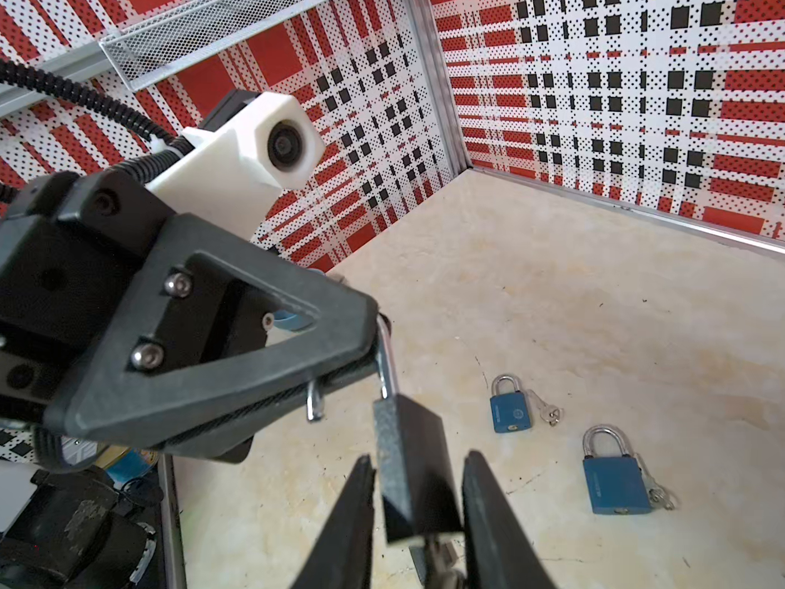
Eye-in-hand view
Does a 2.9 centimeters opening suffice to grasp the padlock at (612, 474) across its width? Answer yes or no.
Answer:
no
